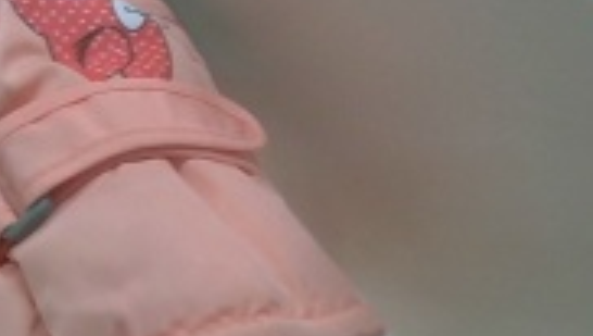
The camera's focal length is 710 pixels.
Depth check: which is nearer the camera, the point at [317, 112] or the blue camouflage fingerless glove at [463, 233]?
I can't spot any blue camouflage fingerless glove.
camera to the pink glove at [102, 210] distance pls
14 centimetres.
